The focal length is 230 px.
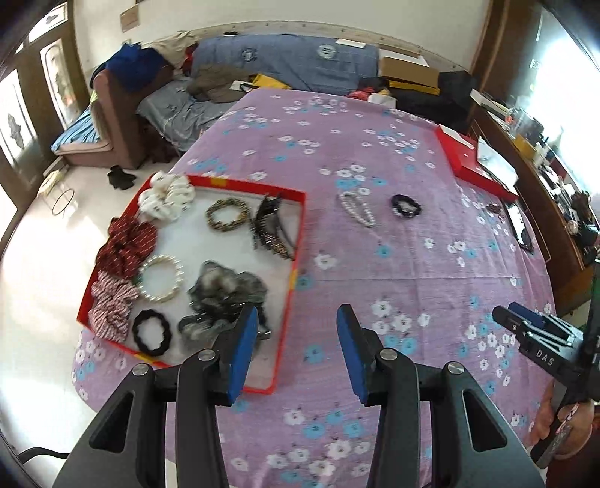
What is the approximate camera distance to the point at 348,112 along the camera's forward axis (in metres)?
0.555

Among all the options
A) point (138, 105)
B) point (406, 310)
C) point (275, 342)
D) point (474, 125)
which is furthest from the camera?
point (138, 105)

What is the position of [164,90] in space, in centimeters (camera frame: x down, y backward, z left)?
(-120.4, -119.3, 101.1)

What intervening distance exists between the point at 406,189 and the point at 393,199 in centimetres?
6.1

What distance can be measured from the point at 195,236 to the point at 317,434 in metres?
0.287

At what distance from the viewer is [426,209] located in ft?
1.231

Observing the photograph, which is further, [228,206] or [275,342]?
[228,206]

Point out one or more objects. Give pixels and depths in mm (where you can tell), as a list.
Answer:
- sofa (285, 64): 1227 mm
- cluttered wooden sideboard (544, 180)

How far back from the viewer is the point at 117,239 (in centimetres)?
23.1

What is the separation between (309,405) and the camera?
205mm

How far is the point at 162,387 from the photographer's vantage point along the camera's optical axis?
0.062 meters

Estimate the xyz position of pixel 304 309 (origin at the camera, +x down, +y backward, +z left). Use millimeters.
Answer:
(69, -266, -7)

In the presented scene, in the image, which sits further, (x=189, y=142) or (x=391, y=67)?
(x=189, y=142)

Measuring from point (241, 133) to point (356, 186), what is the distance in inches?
10.95

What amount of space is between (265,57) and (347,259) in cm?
169.0

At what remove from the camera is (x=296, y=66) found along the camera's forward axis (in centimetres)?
123.0

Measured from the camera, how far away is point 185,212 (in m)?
0.311

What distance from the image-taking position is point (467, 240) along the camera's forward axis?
34.7 cm
